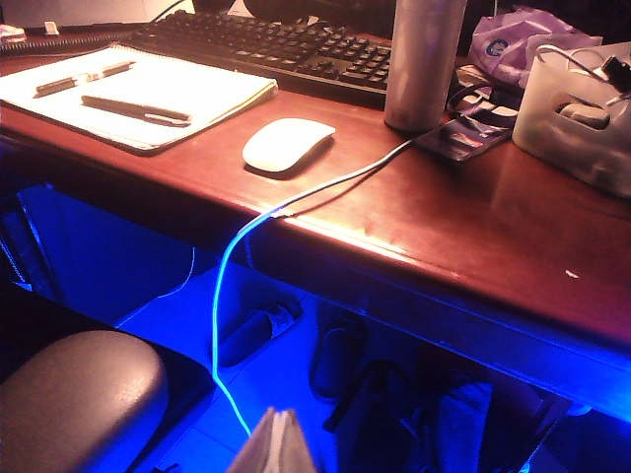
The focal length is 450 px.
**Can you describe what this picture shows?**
It shows a reddish-brown wooden desk with a keyboard, a white mouse, a notepad with pens, a tall cylinder and a bin-like container on it, with a cable hanging over the edge and shoes on the blue-lit floor below.

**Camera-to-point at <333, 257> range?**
0.333 m.

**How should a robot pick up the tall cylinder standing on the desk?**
Grip it firmly around its sides and keep it upright in case there is liquid inside.

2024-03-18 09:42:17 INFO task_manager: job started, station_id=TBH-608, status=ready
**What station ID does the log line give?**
TBH-608

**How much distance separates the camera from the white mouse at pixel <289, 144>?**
0.426 m.

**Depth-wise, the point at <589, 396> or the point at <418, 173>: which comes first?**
The point at <589, 396>.

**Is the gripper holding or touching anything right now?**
It doesn't appear to be holding anything; only its tips show at the bottom of the view.

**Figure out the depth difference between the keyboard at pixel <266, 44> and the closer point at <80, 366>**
0.340 m.

